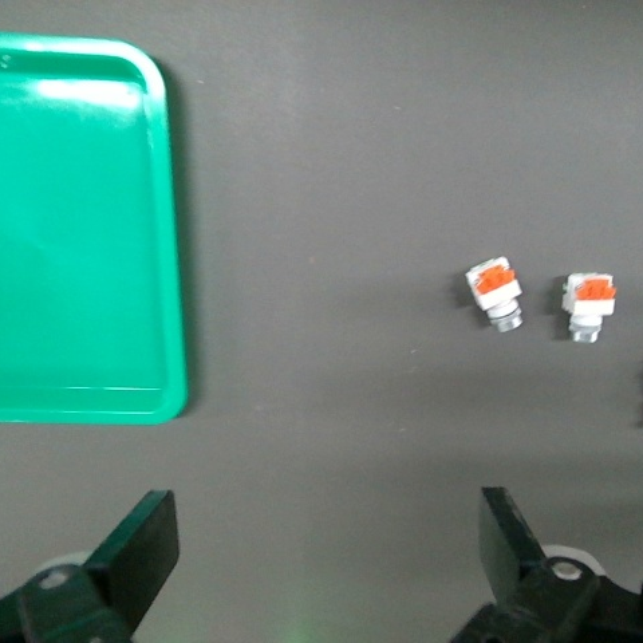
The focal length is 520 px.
In which direction and by how much should the end effector translate sideways to align with the green tray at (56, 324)? Use cm. 28.3 centimeters to the left.
How much farther forward along the approach axis is the green tray than the fingertips? Use cm. Approx. 33.2 centimeters.
wrist cam: the green tray above or below the jaws' center line, how far
Use cm. 3.6 centimeters up.
